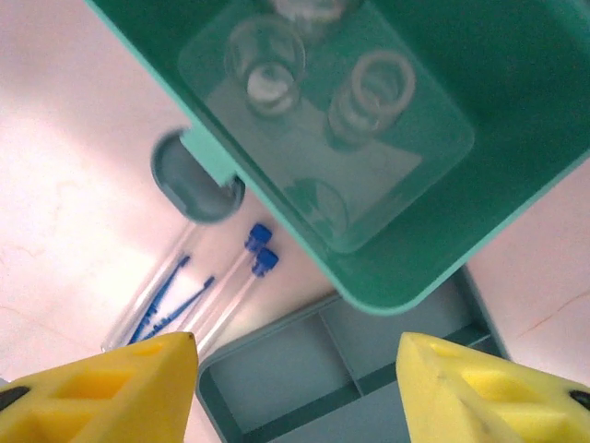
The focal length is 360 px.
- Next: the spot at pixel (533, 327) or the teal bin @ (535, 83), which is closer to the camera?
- The teal bin @ (535, 83).
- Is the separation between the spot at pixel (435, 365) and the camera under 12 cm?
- Yes.
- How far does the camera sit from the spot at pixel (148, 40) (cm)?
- Roughly 22.2 cm.
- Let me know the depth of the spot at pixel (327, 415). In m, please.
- Roughly 0.268 m.
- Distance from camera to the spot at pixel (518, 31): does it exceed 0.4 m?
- No.
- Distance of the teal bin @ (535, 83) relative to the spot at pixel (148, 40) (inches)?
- Roughly 8.9 in.
